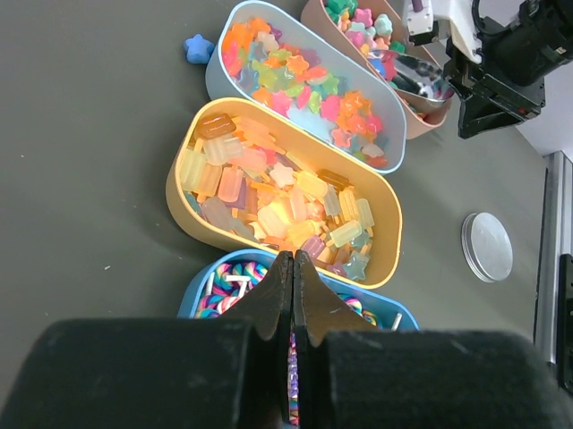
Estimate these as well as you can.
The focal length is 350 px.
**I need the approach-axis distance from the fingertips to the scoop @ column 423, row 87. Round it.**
0.27 meters

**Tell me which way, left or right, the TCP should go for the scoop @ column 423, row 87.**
right

